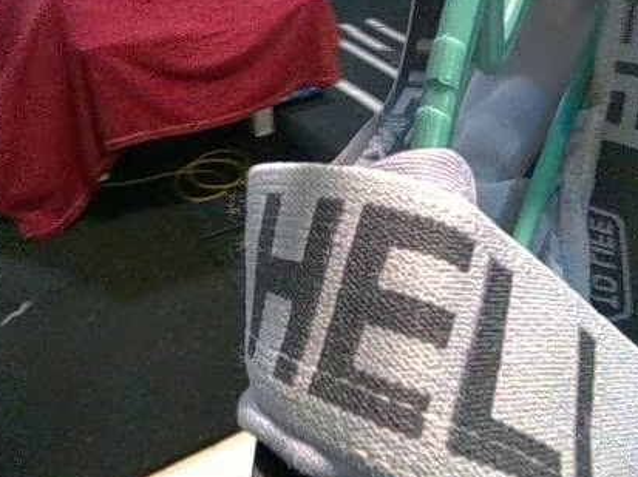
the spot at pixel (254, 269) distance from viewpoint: 7.2 centimeters.
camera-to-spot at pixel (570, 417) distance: 6.4 centimeters.
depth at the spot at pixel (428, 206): 6.2 centimeters.
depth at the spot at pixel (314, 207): 6.6 centimeters.
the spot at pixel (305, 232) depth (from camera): 6.7 centimeters.
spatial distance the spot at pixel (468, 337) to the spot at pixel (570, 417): 1.5 centimeters.
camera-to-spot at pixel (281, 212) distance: 7.0 centimeters.
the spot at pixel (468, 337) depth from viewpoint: 6.1 centimeters.
